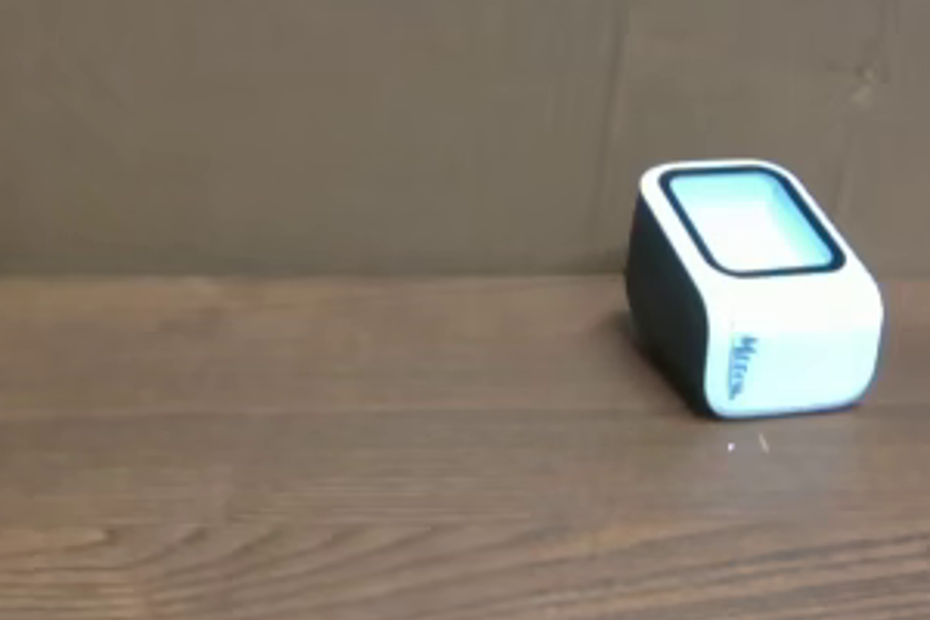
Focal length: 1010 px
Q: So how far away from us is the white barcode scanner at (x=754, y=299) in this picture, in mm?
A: Depth: 457 millimetres.
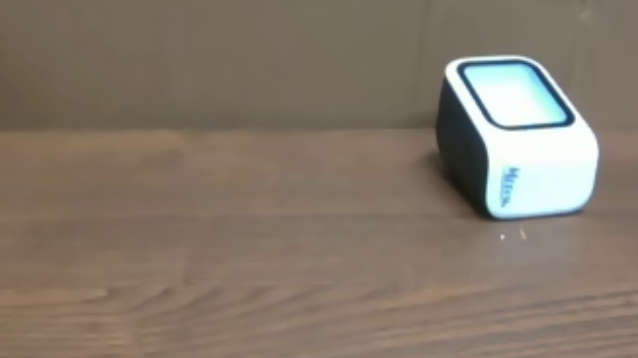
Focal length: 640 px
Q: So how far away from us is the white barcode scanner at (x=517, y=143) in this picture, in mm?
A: Depth: 457 millimetres.
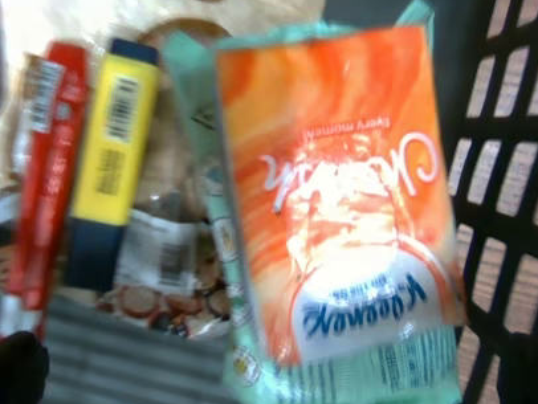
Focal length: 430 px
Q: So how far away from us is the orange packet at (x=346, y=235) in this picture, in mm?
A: Depth: 104 millimetres.
